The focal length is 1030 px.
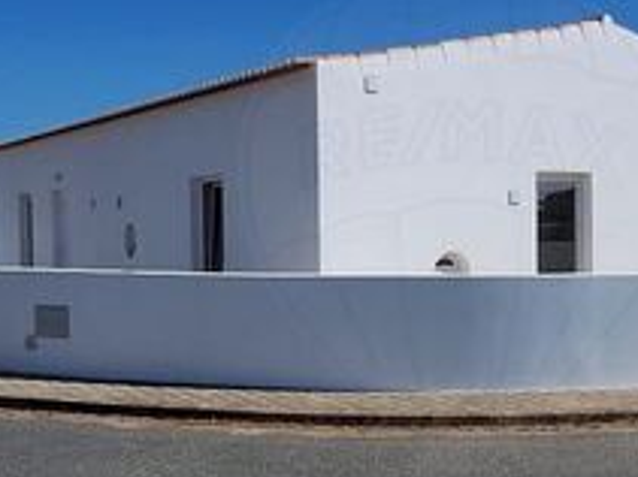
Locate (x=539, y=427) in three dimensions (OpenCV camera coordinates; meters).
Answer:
(1.63, 1.37, 7.34)

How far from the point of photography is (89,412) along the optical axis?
8458 millimetres

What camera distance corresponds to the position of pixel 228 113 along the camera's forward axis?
13178 millimetres

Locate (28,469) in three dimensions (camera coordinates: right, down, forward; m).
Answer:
(-1.71, 1.41, 6.59)

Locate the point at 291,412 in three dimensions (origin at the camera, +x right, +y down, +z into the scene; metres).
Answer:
(-0.16, 1.30, 7.81)

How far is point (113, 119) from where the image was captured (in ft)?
53.5

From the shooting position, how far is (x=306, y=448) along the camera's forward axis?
697 cm

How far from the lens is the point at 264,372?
28.8 feet

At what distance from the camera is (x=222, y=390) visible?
879 centimetres

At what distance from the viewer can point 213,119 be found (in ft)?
44.4

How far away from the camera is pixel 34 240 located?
839 inches

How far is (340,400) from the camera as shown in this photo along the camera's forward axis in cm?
813
